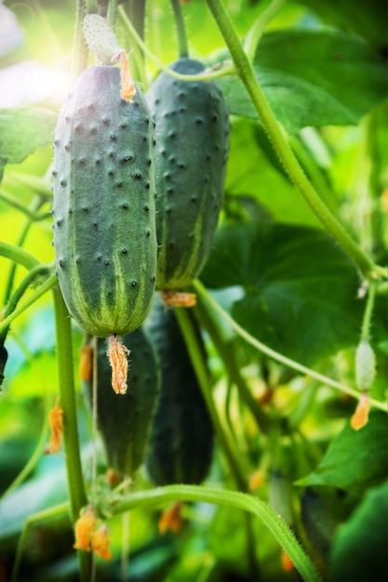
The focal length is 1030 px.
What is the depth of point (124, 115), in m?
0.388
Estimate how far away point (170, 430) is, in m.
0.591
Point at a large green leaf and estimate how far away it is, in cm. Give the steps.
Pixel: (287, 287)
Endpoints: (219, 231), (356, 341)
Apparent size = √((356 - 219)² + (341 - 231)²) = 176 px
Physical size ≈ 10.3 cm
Depth = focal length · physical size / apparent size = 1030 · 10.3 / 176 = 60.3 cm
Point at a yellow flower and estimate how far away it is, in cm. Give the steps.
Pixel: (85, 529)
Endpoints: (80, 548), (90, 505)
Apparent size = √((90 - 80)² + (548 - 505)²) = 44 px
Physical size ≈ 2.0 cm
Depth = focal length · physical size / apparent size = 1030 · 2.0 / 44 = 46.8 cm
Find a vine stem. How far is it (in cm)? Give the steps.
Pixel: (70, 421)
Endpoints: (59, 287), (84, 580)
Apparent size = √((84 - 59)² + (580 - 287)²) = 294 px
Physical size ≈ 13.3 cm
Depth = focal length · physical size / apparent size = 1030 · 13.3 / 294 = 46.6 cm
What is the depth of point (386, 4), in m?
0.716
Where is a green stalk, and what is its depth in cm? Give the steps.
Pixel: (218, 425)
Endpoints: (180, 308), (259, 579)
Apparent size = √((259 - 180)² + (579 - 308)²) = 282 px
Physical size ≈ 16.1 cm
Depth = focal length · physical size / apparent size = 1030 · 16.1 / 282 = 58.8 cm
